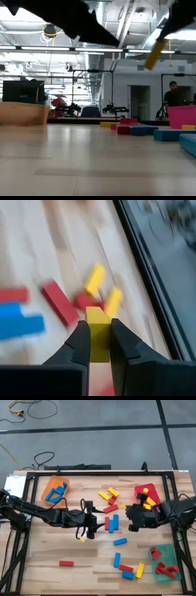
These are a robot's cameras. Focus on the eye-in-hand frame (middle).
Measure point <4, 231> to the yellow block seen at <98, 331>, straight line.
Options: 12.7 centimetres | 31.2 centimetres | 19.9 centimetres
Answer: 31.2 centimetres
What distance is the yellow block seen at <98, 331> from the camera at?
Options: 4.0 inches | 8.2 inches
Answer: 4.0 inches
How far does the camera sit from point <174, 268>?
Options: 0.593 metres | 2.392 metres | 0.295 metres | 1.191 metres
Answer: 2.392 metres
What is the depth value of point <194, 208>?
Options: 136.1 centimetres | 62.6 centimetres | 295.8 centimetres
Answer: 295.8 centimetres
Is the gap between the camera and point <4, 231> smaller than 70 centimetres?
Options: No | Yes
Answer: Yes
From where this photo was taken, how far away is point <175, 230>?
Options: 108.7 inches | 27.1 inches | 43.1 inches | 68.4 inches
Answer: 108.7 inches
